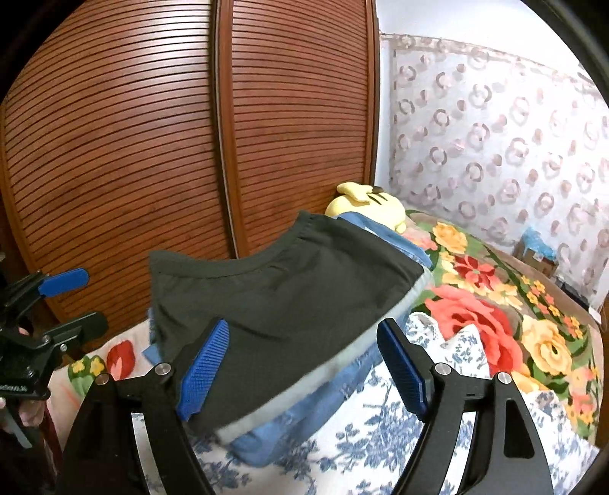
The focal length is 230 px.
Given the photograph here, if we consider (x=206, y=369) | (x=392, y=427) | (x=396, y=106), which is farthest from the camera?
(x=396, y=106)

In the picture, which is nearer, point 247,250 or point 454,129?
point 247,250

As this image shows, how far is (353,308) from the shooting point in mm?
176

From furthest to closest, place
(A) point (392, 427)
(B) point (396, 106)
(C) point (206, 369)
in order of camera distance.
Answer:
(B) point (396, 106), (A) point (392, 427), (C) point (206, 369)

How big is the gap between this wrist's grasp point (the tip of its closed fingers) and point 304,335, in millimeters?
29

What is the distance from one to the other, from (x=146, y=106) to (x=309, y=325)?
0.632m

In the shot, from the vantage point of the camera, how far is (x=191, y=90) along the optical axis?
1.488 ft

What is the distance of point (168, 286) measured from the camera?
0.537 feet

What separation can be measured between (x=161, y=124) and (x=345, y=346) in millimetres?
643

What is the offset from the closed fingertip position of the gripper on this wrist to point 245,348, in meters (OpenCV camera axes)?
(-0.039, 0.021, 0.015)

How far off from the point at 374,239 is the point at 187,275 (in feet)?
0.593

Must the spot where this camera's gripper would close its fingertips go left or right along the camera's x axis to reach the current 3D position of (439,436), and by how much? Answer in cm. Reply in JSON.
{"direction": "right", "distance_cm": 3.5}

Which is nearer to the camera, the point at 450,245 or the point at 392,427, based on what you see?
the point at 392,427

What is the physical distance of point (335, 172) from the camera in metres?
0.914

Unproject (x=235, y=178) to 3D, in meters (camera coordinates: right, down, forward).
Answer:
(-0.201, -0.244, 0.647)

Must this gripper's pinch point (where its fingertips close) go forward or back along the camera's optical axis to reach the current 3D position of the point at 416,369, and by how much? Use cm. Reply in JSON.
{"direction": "back", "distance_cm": 5.8}

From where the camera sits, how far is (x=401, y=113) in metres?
1.514

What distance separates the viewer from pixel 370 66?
0.739 meters

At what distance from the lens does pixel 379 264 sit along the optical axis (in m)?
0.212

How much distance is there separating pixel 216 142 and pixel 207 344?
654mm

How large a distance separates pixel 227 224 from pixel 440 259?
2.713ft

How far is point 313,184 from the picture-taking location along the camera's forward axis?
2.839ft

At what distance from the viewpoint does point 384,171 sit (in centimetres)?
189.1

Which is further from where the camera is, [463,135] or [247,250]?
[463,135]

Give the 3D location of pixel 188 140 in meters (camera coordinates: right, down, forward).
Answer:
(-0.313, -0.327, 0.525)

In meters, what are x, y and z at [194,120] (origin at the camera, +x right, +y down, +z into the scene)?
(-0.295, -0.382, 0.506)

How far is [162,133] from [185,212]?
244mm
